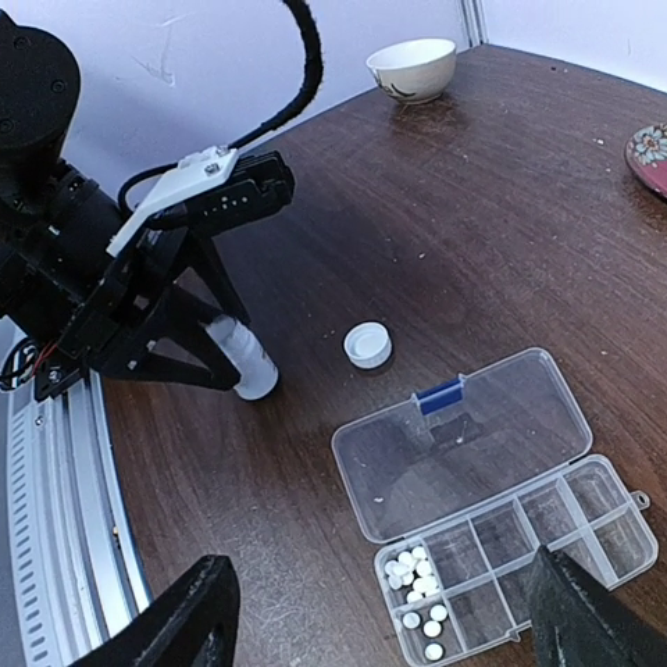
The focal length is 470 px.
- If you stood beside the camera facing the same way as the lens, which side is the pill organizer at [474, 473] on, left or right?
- right
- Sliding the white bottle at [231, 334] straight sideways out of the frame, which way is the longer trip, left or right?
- right
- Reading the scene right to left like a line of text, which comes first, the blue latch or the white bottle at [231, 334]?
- the blue latch
